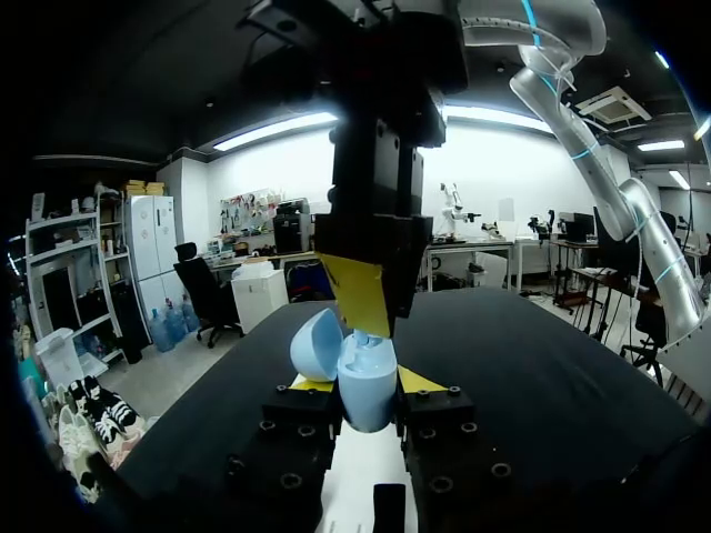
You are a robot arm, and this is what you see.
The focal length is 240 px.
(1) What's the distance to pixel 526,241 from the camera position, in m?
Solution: 2.370
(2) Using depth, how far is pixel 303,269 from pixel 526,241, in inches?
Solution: 107.4
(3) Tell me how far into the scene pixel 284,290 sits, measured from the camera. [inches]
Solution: 93.3
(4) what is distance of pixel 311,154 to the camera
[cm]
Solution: 286.8
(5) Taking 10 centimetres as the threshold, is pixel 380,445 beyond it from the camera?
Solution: Yes
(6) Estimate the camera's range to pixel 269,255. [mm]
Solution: 2768
